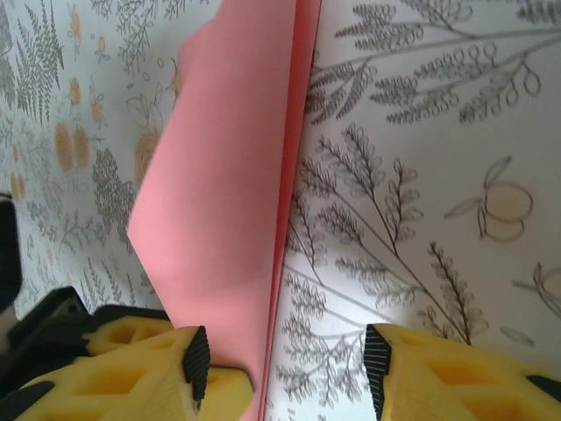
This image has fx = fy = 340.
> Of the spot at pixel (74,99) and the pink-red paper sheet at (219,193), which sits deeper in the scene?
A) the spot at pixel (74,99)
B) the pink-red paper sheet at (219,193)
A) the spot at pixel (74,99)
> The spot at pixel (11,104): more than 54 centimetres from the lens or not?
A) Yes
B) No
B) No
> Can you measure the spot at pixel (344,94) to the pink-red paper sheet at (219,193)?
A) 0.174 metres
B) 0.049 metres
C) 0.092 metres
B) 0.049 metres
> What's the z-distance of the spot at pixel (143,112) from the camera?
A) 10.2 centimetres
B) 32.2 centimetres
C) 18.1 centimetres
C) 18.1 centimetres
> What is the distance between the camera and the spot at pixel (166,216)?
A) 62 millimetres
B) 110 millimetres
B) 110 millimetres
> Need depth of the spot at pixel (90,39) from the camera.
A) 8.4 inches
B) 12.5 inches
A) 8.4 inches
